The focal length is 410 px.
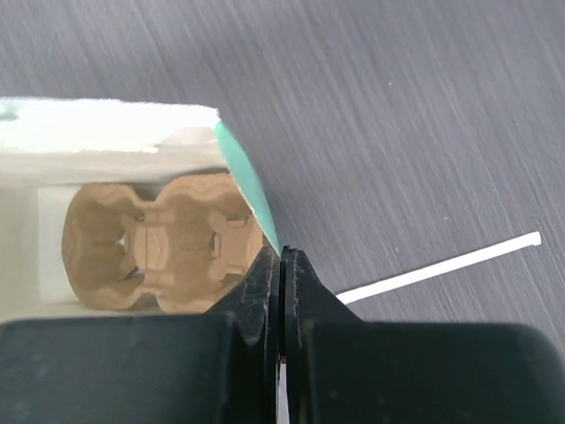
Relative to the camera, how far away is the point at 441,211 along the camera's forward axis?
432 millimetres

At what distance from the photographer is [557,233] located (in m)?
0.446

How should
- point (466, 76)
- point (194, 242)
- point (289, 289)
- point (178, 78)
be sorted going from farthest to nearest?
point (466, 76)
point (178, 78)
point (194, 242)
point (289, 289)

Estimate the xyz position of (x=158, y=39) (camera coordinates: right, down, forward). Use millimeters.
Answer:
(-122, -171, 405)

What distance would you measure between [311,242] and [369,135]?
0.126m

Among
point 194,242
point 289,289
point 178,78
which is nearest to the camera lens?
point 289,289

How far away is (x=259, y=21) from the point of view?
415mm

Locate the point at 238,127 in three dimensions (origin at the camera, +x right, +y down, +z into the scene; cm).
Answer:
(-4.4, -8.5, 41.2)

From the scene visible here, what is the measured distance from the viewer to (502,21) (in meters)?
0.442

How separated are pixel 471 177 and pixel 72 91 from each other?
1.363 feet

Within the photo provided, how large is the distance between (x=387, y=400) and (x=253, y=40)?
1.407 ft

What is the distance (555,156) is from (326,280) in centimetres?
29.2

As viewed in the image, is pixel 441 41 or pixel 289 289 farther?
pixel 441 41

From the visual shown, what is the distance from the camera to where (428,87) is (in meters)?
0.432

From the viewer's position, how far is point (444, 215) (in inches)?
17.04

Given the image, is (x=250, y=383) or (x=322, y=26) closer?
(x=250, y=383)

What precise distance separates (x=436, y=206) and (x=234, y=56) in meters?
0.261

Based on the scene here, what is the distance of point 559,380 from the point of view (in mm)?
32

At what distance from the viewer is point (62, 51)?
0.397m

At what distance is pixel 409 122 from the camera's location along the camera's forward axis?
1.411 feet

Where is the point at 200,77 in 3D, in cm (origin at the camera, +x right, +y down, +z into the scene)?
(-8.1, -13.4, 40.9)

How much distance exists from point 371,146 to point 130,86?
0.249 meters

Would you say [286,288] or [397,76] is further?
[397,76]
